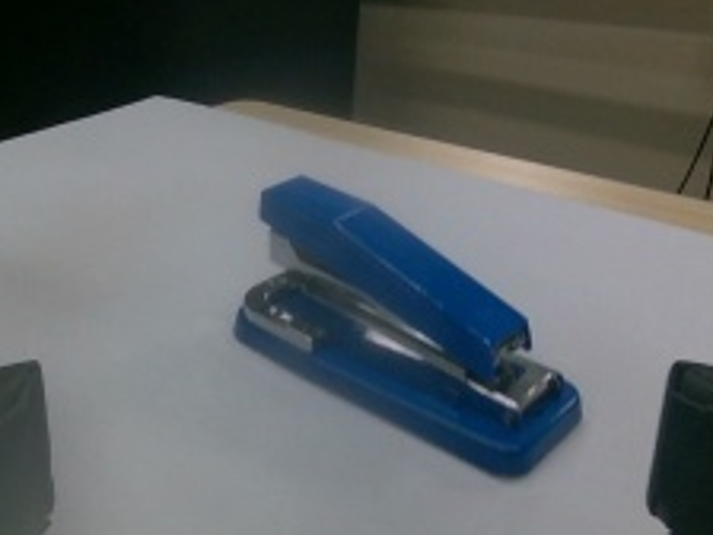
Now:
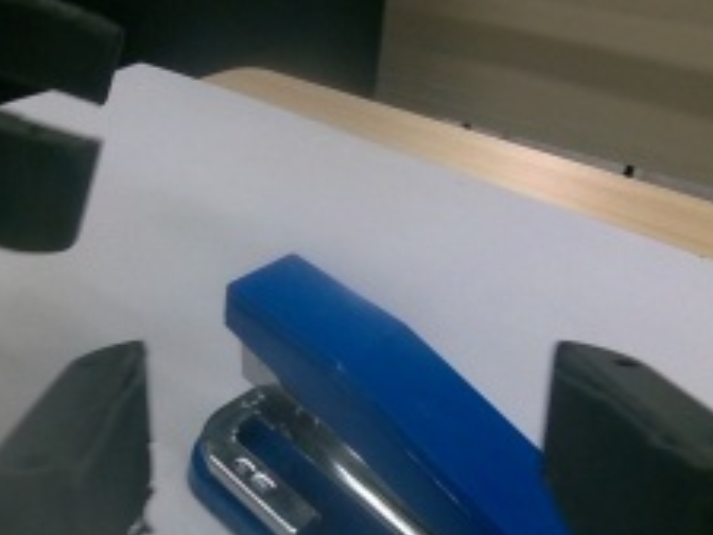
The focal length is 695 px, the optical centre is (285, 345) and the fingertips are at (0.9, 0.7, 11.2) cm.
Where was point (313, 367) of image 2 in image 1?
[317, 231]
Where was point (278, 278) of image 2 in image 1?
[294, 186]
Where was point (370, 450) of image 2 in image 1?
[356, 277]
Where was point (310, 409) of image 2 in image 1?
[317, 266]
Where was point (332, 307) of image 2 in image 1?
[330, 198]
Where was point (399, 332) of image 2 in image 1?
[372, 209]
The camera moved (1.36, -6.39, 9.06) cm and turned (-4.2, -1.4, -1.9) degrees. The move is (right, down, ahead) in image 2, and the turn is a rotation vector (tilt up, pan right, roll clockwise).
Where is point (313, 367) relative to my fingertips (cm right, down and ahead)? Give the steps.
Same point in image 1: (317, 231)
Lens distortion: small
Without the rotation = (317, 231) rotated by (4.2, 1.4, 1.9) degrees = (339, 179)
Disparity in y = 179 - 367 = -188 px
Pixels from centre = 179 - 345 = -166 px
Depth = (focal length * move down - pixels from centre * move ahead) / disparity = (695 * (-6.39) - (-166) * 9.06) / (-188) = (-4441.05 - (-1503.96)) / (-188) = -2937.09 / (-188) = 15.6 cm
Right of the camera = (x - centre x) * depth / focal length = (313 - 285) * 15.6 / 695 = 0.6 cm
Down from the camera = (y - centre y) * depth / focal length = (367 - 345) * 15.6 / 695 = 0.5 cm
Offset = (right, down, depth) - fingertips = (0.6, 0.5, 15.6) - (0.9, 0.7, 11.2) = (-0.3, -0.2, 4.4) cm
Is that point where the fingertips would close? no
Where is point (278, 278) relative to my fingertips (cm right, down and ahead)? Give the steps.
Same point in image 1: (294, 186)
Lens distortion: small
Without the rotation = (294, 186) rotated by (4.2, 1.4, 1.9) degrees = (318, 132)
Disparity in y = 132 - 278 = -146 px
Pixels from centre = 132 - 345 = -213 px
Depth = (focal length * move down - pixels from centre * move ahead) / disparity = (695 * (-6.39) - (-213) * 9.06) / (-146) = (-4441.05 - (-1929.78)) / (-146) = -2511.27 / (-146) = 17.2 cm
Right of the camera = (x - centre x) * depth / focal length = (278 - 285) * 17.2 / 695 = -0.2 cm
Down from the camera = (y - centre y) * depth / focal length = (278 - 345) * 17.2 / 695 = -1.7 cm
Offset = (right, down, depth) - fingertips = (-0.2, -1.7, 17.2) - (0.9, 0.7, 11.2) = (-1.1, -2.4, 6.0) cm
Is that point where the fingertips would close? no
